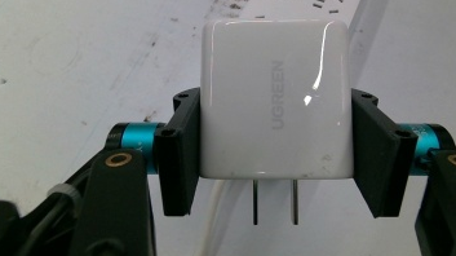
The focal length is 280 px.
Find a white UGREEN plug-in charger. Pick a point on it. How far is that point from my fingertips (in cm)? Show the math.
Where the fingertips would meet: pixel (270, 124), depth ≈ 11.4 cm
White UGREEN plug-in charger: pixel (279, 119), depth ≈ 8.7 cm
Forward = object depth - fingertip depth = 8.7 - 11.4 = -2.7 cm
Right of the fingertips ≈ 0.1 cm
Down from the fingertips ≈ -0.3 cm
Distance = sqrt(forward^2 + right^2 + down^2) = sqrt((-2.7)^2 + 0.1^2 + (-0.3)^2) = 2.7 cm
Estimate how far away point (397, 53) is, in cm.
24.2
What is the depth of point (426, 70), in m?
0.235
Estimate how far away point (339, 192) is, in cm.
20.9
